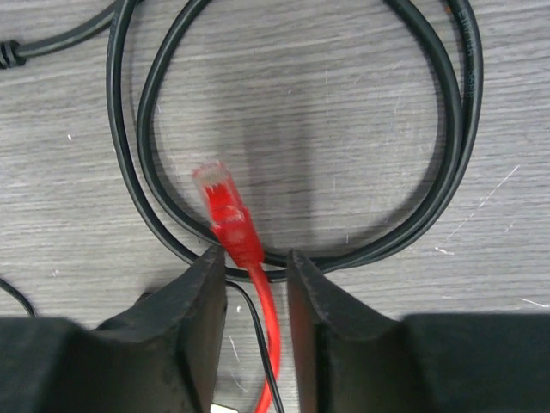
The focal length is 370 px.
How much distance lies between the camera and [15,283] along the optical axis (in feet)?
0.61

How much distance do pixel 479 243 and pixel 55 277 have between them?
19.7 centimetres

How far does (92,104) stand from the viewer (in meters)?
0.15

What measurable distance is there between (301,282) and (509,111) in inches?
3.95

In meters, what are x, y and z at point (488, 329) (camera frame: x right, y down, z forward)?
(0.020, 0.011, 0.035)

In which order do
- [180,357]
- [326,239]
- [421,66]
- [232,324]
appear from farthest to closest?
[232,324] > [326,239] > [421,66] > [180,357]

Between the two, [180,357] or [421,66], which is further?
[421,66]

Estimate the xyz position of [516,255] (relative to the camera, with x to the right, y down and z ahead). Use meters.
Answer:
(0.100, 0.021, 0.156)

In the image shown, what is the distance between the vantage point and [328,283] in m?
0.10

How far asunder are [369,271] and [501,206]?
0.189 feet

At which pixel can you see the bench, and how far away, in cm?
(504, 215), 15.0 cm

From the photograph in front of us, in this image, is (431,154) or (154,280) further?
(154,280)

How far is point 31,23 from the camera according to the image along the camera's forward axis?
0.453 ft

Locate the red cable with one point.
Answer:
(273, 332)

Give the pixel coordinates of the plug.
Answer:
(216, 185)

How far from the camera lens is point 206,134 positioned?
14.8 centimetres

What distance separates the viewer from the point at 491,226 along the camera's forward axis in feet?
0.50

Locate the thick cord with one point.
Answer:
(457,128)

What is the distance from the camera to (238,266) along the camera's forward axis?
157 millimetres

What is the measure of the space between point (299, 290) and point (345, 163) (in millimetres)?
66

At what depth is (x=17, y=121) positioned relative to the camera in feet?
0.50
